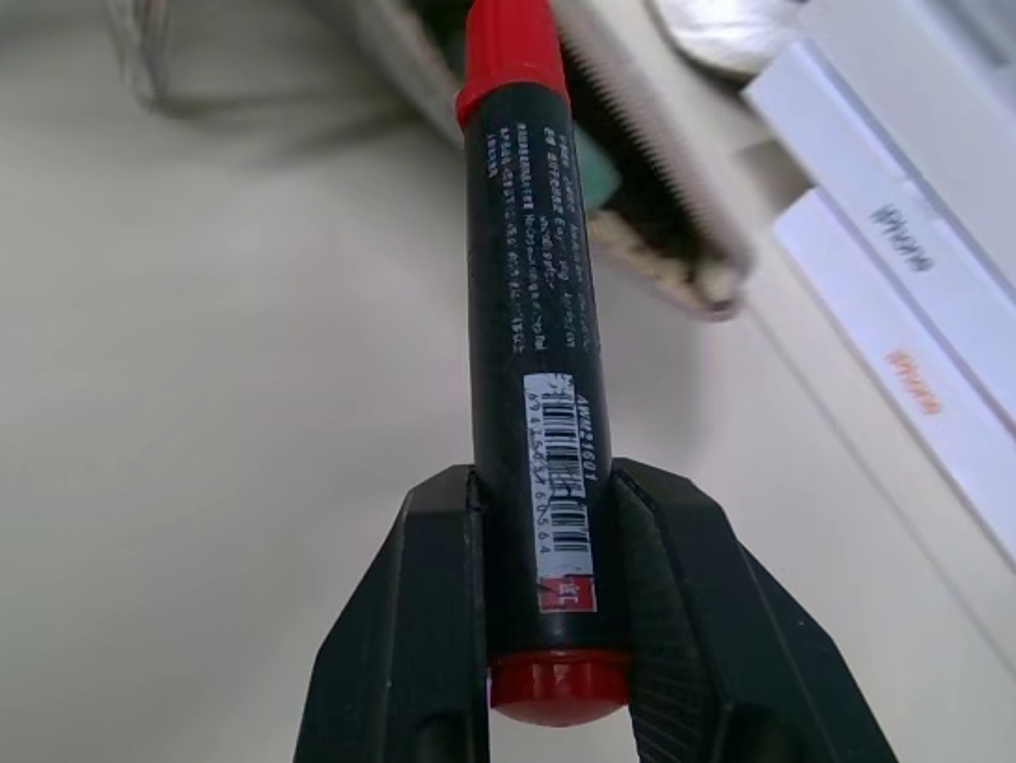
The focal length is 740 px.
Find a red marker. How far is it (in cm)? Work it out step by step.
Pixel: (532, 353)
Edges: (470, 366), (598, 358)
Size in the image = sqrt((598 - 470)**2 + (366 - 358)**2) = 128 px
Physical size ~ 1.7 cm
Depth = focal length * physical size / size in the image = 740 * 1.7 / 128 = 9.8 cm
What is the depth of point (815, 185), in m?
0.303
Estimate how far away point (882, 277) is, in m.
0.296
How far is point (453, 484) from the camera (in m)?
0.087
